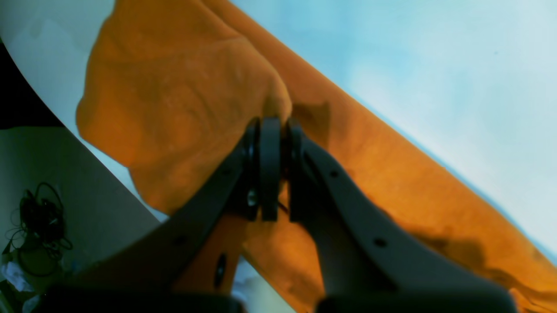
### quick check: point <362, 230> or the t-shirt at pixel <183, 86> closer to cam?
Point <362, 230>.

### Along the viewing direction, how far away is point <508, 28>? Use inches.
4.4 in.

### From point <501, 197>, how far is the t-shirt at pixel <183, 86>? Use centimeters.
19.9 cm.

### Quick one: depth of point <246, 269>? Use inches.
7.7 in.

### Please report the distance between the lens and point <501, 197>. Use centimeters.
12.8 cm.

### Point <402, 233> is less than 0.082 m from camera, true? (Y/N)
Y.

